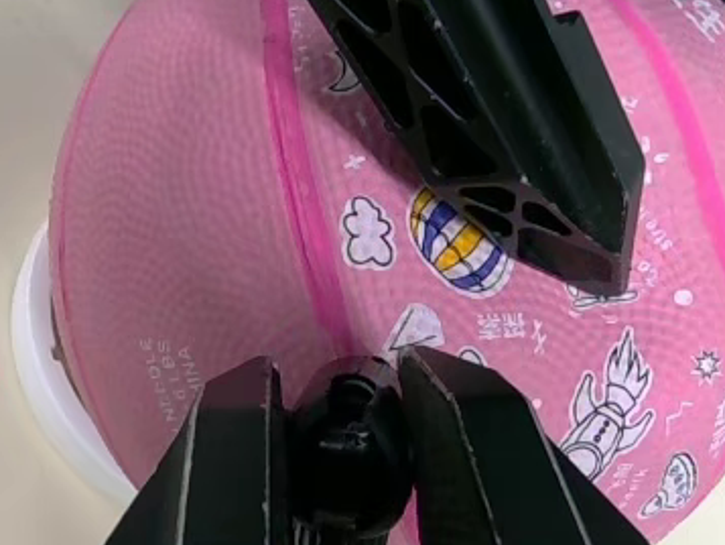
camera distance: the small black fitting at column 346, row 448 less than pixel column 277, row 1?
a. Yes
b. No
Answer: a
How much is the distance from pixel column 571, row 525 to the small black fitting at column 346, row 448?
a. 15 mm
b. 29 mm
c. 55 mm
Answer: b
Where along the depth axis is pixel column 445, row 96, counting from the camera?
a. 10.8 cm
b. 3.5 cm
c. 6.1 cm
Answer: a
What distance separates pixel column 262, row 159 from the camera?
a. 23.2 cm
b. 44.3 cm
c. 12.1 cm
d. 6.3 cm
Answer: c
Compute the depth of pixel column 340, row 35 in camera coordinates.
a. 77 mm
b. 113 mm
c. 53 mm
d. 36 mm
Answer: b
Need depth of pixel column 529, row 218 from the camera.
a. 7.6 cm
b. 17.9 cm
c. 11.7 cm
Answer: c
